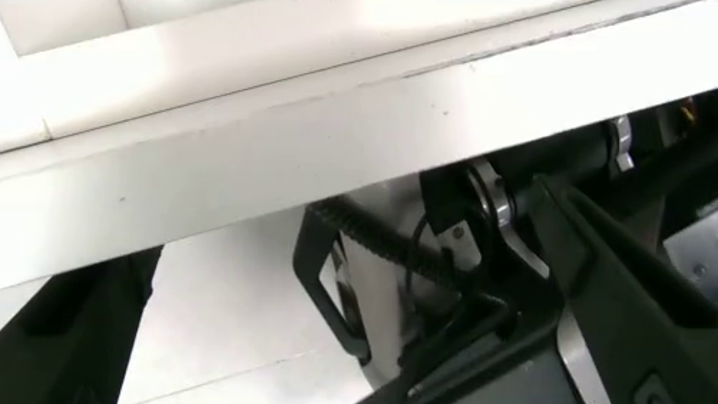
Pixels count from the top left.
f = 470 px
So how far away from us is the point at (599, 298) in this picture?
Somewhere near 10.2cm.
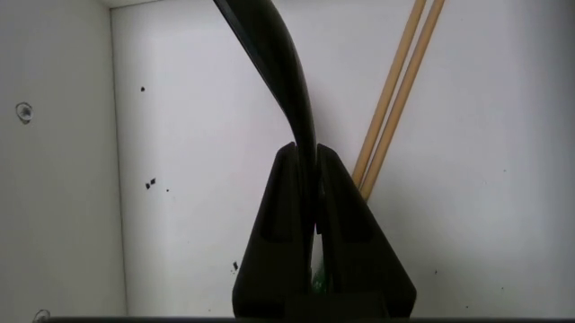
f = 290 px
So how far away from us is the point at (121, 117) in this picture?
Somewhere near 20.5cm.
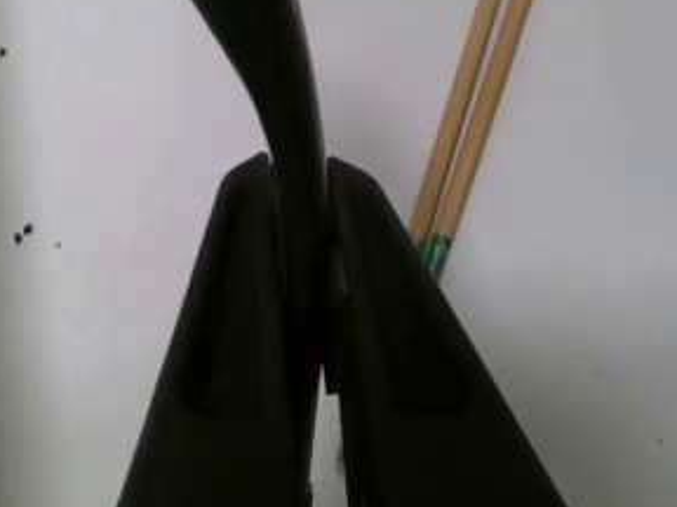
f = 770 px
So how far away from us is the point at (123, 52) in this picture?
Somewhere near 25.7cm.
